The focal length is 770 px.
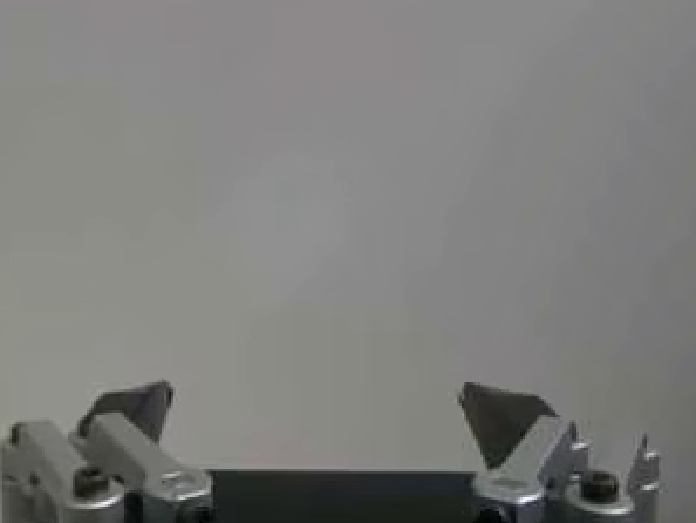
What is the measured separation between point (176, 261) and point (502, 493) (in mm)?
423

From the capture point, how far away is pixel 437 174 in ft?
1.774

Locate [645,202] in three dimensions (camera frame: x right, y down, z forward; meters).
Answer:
(0.204, -0.041, 0.547)

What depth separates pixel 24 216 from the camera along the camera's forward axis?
542 mm

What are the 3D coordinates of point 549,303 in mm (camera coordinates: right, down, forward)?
(140, 29, 558)

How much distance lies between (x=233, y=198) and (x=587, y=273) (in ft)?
0.835

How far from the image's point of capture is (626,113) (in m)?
0.536

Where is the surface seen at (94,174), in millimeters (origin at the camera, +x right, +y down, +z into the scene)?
(-184, -63, 538)

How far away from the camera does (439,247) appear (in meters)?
0.550

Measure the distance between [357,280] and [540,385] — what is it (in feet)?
0.497

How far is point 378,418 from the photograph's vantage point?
57.0 centimetres

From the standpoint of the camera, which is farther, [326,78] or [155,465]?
[326,78]

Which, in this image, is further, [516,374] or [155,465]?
[516,374]

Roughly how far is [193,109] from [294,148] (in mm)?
77

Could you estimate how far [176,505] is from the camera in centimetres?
14.1

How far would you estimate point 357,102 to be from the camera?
1.744 ft

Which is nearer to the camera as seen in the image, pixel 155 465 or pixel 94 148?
pixel 155 465

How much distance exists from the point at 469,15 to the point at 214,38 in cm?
17.7

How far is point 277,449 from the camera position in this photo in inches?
22.55

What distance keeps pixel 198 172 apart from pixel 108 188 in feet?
0.218

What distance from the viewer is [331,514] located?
156 mm
